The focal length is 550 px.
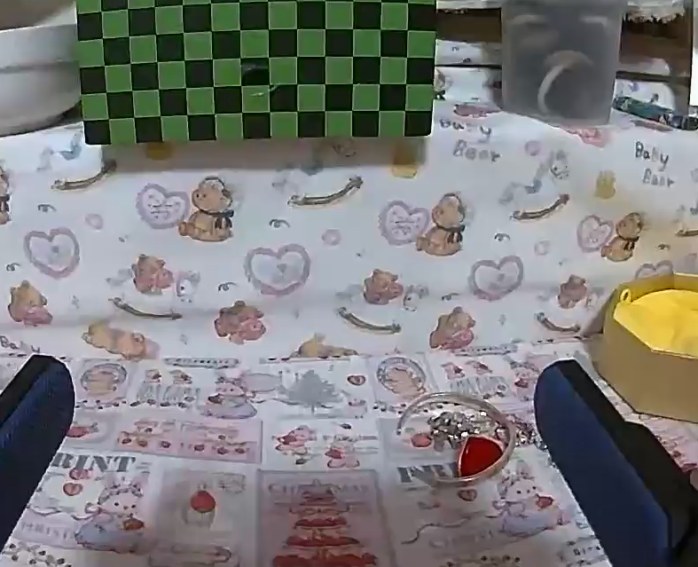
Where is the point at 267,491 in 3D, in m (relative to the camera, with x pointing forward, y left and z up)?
(0.228, 0.034, -0.093)

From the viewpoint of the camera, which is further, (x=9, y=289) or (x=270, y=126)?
(x=9, y=289)

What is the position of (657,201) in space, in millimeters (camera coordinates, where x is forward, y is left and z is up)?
(313, -203, 46)

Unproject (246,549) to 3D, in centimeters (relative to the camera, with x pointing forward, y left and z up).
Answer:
(19.6, 3.8, -10.7)

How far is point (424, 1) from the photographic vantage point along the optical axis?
0.230m

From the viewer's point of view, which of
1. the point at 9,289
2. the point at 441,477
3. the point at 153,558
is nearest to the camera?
the point at 153,558

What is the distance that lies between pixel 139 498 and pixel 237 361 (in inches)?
4.81

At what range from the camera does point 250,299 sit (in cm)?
30.9

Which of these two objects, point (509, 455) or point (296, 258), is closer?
point (509, 455)

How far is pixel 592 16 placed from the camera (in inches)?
11.02

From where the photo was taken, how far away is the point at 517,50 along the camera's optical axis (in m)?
0.308

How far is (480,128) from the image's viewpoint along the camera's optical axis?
11.36 inches

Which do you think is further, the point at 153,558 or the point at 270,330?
the point at 270,330

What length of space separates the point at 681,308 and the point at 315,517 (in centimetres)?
27.9

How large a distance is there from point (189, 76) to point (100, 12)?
2.10 inches

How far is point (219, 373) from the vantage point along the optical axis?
309 millimetres

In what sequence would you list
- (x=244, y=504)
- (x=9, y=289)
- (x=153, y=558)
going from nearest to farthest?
1. (x=153, y=558)
2. (x=244, y=504)
3. (x=9, y=289)

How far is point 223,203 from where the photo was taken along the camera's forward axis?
0.925ft

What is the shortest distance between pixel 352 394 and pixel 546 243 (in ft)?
0.488

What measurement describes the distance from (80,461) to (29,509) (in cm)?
3.8

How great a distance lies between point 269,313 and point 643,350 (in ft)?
0.702

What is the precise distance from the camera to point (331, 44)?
23.3 centimetres

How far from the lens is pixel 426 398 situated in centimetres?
29.8
